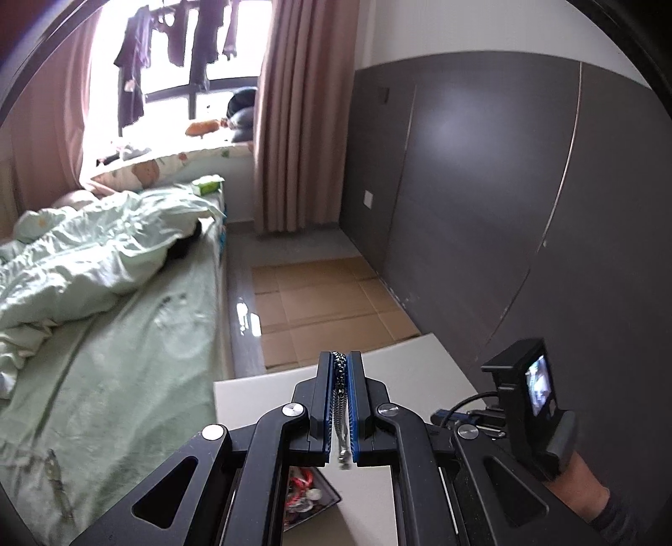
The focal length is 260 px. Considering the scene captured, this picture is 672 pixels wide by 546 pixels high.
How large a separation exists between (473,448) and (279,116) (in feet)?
5.198

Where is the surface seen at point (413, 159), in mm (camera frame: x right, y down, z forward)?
(324, -568, 969)

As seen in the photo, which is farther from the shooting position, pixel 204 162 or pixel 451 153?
pixel 204 162

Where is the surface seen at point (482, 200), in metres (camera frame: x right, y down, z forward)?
(0.460, -0.292, 0.692)

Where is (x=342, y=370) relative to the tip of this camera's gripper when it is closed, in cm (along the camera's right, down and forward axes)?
(0.2, 0.3, -1.1)

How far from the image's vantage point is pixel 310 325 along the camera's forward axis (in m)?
1.113

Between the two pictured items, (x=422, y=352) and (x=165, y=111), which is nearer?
(x=422, y=352)

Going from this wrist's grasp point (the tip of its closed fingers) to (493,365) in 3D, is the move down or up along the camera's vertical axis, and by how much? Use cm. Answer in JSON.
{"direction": "down", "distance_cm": 2.4}

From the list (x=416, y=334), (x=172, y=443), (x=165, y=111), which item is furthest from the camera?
(x=165, y=111)

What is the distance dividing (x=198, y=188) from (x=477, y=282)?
4.177 feet

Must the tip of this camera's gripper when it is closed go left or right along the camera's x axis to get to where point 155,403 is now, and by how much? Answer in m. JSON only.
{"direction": "left", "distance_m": 0.301}

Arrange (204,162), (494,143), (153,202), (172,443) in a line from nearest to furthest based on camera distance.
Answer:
(172,443) < (494,143) < (153,202) < (204,162)

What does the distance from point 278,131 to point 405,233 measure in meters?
0.929

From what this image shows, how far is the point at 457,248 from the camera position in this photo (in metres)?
0.843

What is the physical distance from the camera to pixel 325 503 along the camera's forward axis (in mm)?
244

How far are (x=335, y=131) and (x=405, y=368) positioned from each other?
150.7cm

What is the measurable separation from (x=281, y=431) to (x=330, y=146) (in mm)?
1668

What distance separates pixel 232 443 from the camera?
0.069m

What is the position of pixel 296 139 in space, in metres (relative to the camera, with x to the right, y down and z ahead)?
(-0.241, -0.894, 1.311)

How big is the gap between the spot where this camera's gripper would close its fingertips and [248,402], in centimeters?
30.5

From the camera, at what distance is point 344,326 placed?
44.46 inches

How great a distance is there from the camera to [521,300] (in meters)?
0.614

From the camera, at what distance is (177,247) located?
64.8 centimetres

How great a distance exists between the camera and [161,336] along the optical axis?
1.443 ft

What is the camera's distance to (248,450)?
6.3cm

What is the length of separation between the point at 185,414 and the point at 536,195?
2.978 feet

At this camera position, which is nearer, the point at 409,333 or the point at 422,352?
the point at 422,352
